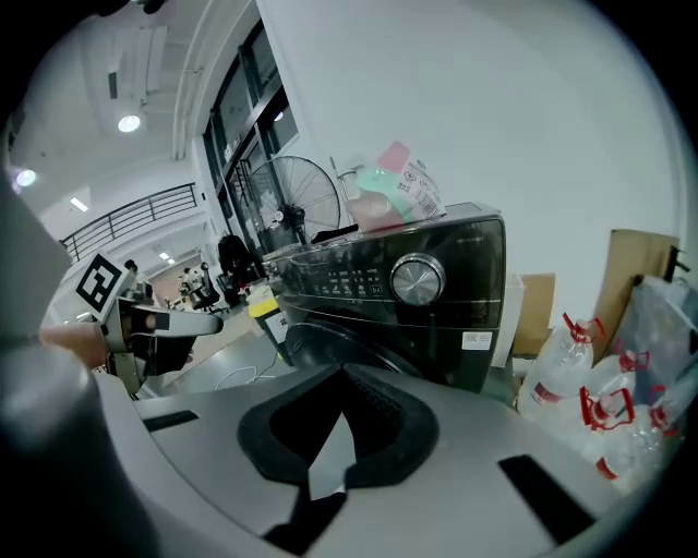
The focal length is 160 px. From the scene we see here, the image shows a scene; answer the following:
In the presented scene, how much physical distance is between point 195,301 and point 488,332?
4061mm

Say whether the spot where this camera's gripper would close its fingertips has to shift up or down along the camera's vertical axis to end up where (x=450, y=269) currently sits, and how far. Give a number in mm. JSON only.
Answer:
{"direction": "up", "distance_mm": 69}

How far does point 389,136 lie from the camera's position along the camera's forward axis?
2.225 ft

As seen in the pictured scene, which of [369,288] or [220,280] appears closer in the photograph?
[369,288]

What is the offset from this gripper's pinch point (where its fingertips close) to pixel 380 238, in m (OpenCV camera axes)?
(0.053, -0.112, 0.099)

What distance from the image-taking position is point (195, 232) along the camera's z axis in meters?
3.448

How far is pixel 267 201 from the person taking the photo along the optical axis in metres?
2.044

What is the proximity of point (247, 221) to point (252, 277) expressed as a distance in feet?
3.573

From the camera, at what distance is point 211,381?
120.5 cm

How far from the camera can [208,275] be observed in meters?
2.682

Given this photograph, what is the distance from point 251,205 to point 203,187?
2.275m

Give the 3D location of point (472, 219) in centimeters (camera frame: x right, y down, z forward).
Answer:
(13.3, -6.6, 13.9)

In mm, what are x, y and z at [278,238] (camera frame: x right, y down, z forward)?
(-956, -653, 2233)

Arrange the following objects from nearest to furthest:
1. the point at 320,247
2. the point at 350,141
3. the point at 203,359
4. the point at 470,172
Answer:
1. the point at 320,247
2. the point at 470,172
3. the point at 350,141
4. the point at 203,359

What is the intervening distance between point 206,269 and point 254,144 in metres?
2.420

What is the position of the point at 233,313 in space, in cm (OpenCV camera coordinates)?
(-215.1, 58.4, 281.2)

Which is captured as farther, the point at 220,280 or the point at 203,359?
the point at 220,280

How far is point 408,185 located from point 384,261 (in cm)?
11.2

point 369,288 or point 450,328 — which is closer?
point 450,328

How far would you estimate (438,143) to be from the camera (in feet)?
1.863

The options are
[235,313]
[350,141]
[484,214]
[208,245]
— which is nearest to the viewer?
[484,214]

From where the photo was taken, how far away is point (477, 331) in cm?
17.5

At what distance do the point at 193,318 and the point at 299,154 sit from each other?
6.226 feet

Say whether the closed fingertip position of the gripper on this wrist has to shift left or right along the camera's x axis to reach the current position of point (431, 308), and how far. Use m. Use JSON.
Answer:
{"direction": "right", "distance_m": 0.121}

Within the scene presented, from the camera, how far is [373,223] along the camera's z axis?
0.241 meters

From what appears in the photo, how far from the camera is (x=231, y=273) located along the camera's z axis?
2.888 m

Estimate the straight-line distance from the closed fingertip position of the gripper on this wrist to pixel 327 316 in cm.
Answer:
24.3
